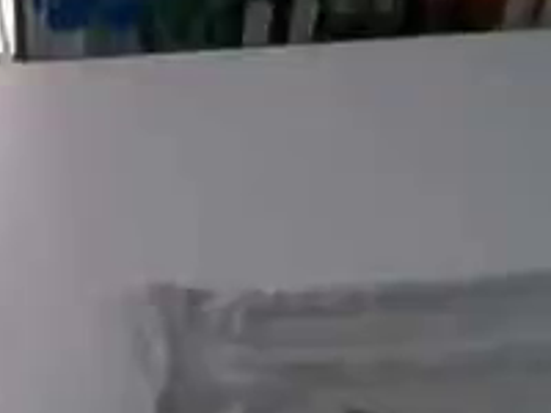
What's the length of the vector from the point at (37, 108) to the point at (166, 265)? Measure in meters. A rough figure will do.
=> About 0.15 m.
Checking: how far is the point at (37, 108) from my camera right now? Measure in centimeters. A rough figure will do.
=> About 49 cm.
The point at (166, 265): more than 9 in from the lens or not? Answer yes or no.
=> Yes.
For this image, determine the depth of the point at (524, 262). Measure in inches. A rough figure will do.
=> About 17 in.
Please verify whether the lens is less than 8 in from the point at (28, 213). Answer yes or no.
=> No.
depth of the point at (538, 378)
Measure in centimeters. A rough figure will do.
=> About 38 cm.
